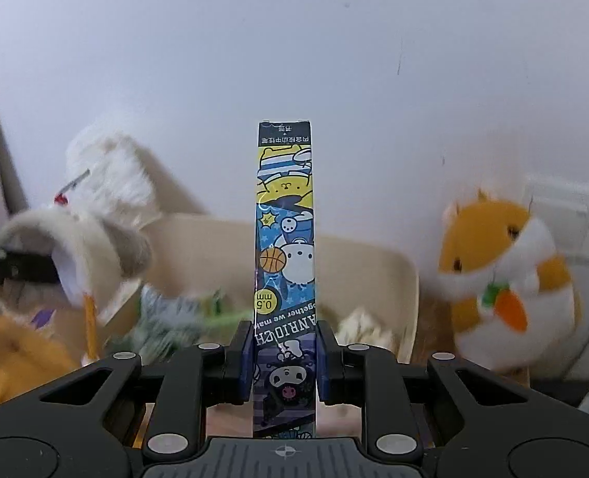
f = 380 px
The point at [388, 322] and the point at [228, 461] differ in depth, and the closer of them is the point at [228, 461].
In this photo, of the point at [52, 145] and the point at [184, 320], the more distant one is the point at [52, 145].
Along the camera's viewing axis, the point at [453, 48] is 28.6 cm out.
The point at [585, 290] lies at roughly 35.2 cm from the camera.
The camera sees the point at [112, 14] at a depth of 35.5 cm.
